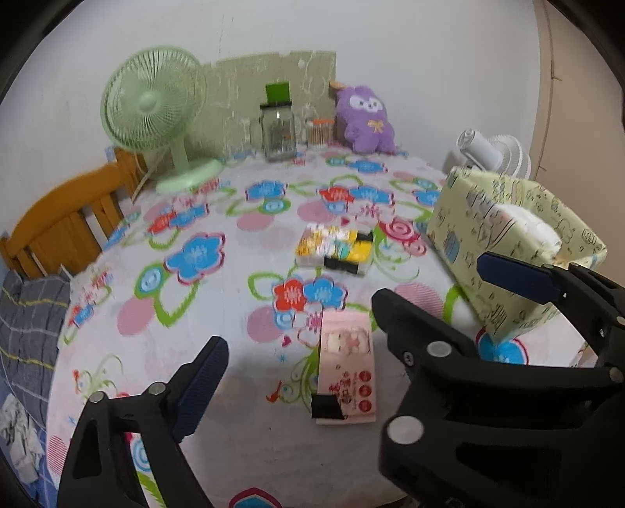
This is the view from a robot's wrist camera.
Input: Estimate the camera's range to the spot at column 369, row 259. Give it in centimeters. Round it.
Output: approximately 23 centimetres
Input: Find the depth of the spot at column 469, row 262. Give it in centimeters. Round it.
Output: approximately 19 centimetres
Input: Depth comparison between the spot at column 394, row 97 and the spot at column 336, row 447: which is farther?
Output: the spot at column 394, row 97
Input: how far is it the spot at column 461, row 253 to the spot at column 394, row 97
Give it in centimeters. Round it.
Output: approximately 64 centimetres
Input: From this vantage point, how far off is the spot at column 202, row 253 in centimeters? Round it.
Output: approximately 28 centimetres
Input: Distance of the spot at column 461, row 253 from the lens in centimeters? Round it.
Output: approximately 20 centimetres
